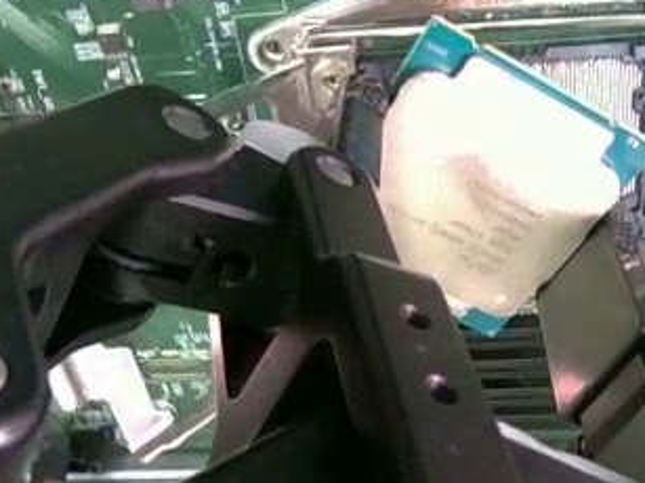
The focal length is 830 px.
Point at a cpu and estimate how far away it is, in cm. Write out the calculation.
Pixel: (503, 166)
Endpoints: (382, 129), (580, 245)
Apparent size = √((580 - 382)² + (245 - 129)²) = 229 px
Real size ≈ 4.2 cm
Distance = focal length × real size / apparent size = 830 × 4.2 / 229 = 15.2 cm
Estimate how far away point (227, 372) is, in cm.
11.0
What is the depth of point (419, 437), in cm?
7.4
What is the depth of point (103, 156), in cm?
9.4
